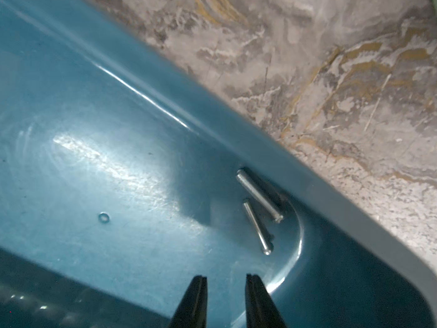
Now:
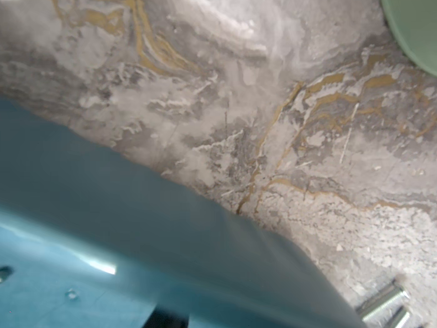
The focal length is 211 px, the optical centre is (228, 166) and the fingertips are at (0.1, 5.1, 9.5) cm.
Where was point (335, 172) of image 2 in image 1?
[358, 139]
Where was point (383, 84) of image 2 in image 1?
[417, 58]
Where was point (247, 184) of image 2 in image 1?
[277, 139]
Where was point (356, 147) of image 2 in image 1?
[382, 117]
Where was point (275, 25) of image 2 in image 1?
out of view
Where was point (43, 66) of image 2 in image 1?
[109, 2]
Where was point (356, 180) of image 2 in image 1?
[376, 149]
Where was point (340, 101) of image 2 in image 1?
[373, 70]
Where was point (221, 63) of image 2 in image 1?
[269, 19]
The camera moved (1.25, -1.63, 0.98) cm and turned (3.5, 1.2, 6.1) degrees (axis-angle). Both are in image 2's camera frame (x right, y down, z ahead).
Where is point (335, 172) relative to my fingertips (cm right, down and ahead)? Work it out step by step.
Same point in image 1: (358, 139)
Lens distortion: small
Without the rotation = (358, 139) rotated by (-3.5, -1.2, -6.1) degrees = (348, 139)
Shift in y = 139 - 172 = -33 px
Pixels from centre = 139 - 166 = -27 px
Depth = (focal length · move down - pixels from centre · move ahead) / shift = (211 · (-1.63) - (-27) · 0.98) / (-33) = (-343.93 - (-26.46)) / (-33) = -317.47 / (-33) = 9.6 cm
Right of the camera = (x - centre x) · depth / focal length = (335 - 228) · 9.6 / 211 = 4.9 cm
Down from the camera = (y - centre y) · depth / focal length = (172 - 166) · 9.6 / 211 = 0.3 cm
From the fingertips = (right, down, depth) - fingertips = (4.9, 0.3, 9.6) - (0.1, 5.1, 9.5) = (4.8, -4.8, 0.1) cm
Is that point where the fingertips would close? no
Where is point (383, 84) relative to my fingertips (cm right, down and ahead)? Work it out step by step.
Same point in image 1: (417, 58)
Lens distortion: small
Without the rotation = (417, 58) rotated by (-3.5, -1.2, -6.1) degrees = (392, 57)
Shift in y = 57 - 84 = -27 px
Pixels from centre = 57 - 166 = -109 px
Depth = (focal length · move down - pixels from centre · move ahead) / shift = (211 · (-1.63) - (-109) · 0.98) / (-27) = (-343.93 - (-106.82)) / (-27) = -237.11 / (-27) = 8.8 cm
Right of the camera ≈ 6.5 cm
Down from the camera ≈ -3.2 cm
From the fingertips = (right, down, depth) - fingertips = (6.5, -3.2, 8.8) - (0.1, 5.1, 9.5) = (6.4, -8.3, -0.7) cm
Is that point where the fingertips would close? no
